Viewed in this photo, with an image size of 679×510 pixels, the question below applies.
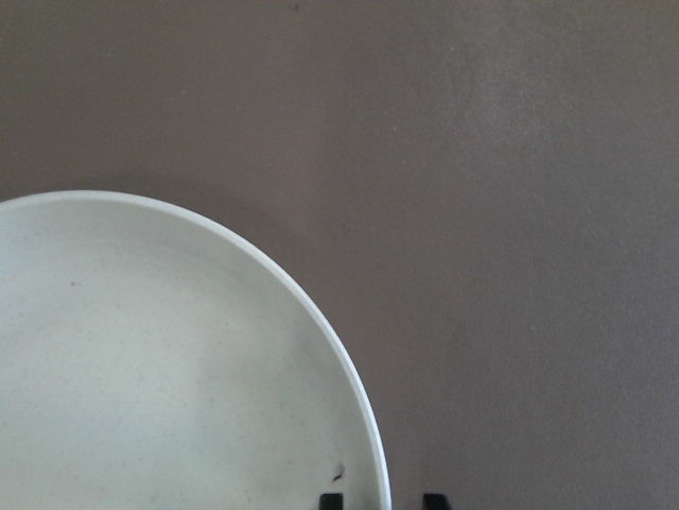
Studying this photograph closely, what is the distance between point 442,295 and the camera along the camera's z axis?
0.557 feet

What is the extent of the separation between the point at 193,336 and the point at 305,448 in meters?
0.054

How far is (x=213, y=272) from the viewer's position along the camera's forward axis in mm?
170

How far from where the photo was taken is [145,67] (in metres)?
0.193

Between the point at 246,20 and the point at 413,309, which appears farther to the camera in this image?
the point at 246,20

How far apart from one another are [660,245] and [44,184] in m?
0.226

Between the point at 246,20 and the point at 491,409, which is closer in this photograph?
the point at 491,409

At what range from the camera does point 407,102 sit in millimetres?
180

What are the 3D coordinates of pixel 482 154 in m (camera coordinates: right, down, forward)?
(0.050, -0.035, 0.175)

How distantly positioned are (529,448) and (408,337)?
0.053m

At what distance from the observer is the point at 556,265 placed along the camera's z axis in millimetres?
168

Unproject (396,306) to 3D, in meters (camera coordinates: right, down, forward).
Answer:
(0.019, 0.018, 0.171)

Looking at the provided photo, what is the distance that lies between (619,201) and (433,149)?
6.6 cm

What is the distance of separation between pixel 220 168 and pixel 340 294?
0.215ft

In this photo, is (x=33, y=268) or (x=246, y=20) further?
(x=246, y=20)

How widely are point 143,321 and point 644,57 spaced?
7.88 inches

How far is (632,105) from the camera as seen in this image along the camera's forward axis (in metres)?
0.172

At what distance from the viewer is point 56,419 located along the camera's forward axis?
0.170 meters

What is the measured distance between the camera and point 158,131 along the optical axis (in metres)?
0.188

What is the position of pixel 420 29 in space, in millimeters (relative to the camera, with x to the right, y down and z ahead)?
(30, -84, 184)

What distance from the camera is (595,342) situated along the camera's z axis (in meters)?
0.163
